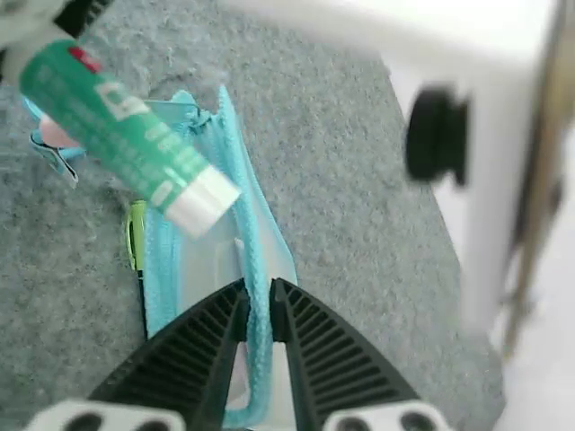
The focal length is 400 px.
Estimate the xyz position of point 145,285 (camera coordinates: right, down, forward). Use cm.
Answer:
(-8.3, 3.8, 22.3)

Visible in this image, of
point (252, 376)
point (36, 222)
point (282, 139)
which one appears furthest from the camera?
point (282, 139)

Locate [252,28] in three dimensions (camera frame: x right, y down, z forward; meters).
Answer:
(-0.035, -0.151, 0.327)

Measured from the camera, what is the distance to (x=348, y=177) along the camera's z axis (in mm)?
393

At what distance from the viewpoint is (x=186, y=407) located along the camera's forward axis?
8.0cm

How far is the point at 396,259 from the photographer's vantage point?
0.439 m

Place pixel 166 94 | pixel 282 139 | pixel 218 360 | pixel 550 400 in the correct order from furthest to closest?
pixel 550 400 > pixel 282 139 > pixel 166 94 > pixel 218 360

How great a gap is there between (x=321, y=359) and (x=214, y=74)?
248 millimetres

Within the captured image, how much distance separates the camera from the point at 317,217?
353 mm

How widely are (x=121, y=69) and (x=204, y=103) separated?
0.188ft

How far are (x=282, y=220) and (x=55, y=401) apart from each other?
186mm

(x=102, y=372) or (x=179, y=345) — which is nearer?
(x=179, y=345)

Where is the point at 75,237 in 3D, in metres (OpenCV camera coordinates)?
(-0.115, 0.011, 0.212)

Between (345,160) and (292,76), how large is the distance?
0.307 feet

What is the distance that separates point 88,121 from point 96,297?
0.467 ft

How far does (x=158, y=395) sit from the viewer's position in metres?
0.081

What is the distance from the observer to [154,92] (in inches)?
10.07

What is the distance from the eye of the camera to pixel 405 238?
457mm

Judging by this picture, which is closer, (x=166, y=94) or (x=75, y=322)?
(x=75, y=322)

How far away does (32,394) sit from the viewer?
189mm

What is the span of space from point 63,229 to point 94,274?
0.028m

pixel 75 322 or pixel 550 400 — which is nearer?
pixel 75 322

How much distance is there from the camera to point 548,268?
0.506 meters
